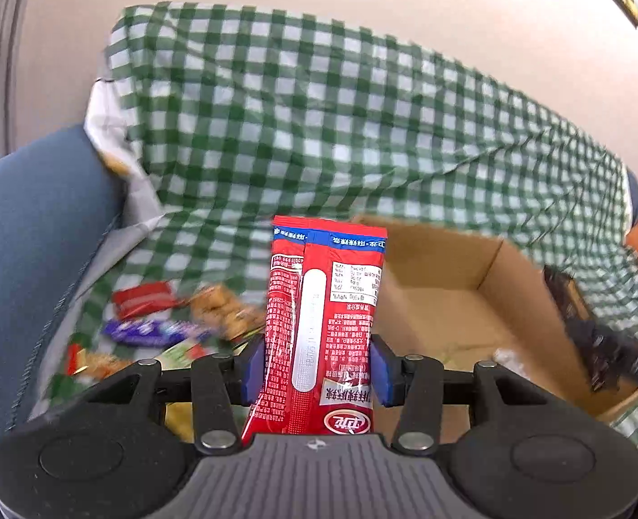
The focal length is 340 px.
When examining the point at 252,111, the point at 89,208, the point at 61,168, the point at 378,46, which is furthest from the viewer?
the point at 378,46

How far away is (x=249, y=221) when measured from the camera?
609mm

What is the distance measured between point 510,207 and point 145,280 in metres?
0.81

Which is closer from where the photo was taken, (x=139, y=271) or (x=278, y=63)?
(x=139, y=271)

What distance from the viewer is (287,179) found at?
609mm

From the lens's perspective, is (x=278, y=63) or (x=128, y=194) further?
(x=278, y=63)

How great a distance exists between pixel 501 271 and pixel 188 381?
535 millimetres

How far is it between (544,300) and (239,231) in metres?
0.51

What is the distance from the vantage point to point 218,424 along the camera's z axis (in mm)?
63

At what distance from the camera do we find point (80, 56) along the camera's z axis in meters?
0.56

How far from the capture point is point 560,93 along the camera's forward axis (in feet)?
2.50

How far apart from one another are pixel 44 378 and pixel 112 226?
0.961 feet

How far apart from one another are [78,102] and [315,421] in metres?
0.90

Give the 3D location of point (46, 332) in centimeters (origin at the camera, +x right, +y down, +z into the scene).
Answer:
(-27.7, 7.4, 25.2)

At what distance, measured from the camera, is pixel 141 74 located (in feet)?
1.48

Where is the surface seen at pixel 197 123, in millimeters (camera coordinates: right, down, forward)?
(-214, -239, 528)

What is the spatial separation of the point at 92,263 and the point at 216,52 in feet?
1.43

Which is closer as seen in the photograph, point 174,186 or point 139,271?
point 139,271

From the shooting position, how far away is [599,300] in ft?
2.29

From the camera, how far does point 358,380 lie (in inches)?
5.41

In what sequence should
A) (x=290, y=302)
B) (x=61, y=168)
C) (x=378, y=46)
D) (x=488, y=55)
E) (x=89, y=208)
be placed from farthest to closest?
(x=488, y=55) → (x=378, y=46) → (x=89, y=208) → (x=61, y=168) → (x=290, y=302)

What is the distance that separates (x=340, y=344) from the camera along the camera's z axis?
14.2 cm

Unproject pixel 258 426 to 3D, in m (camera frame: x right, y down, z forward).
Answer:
(-0.026, 0.071, 0.129)
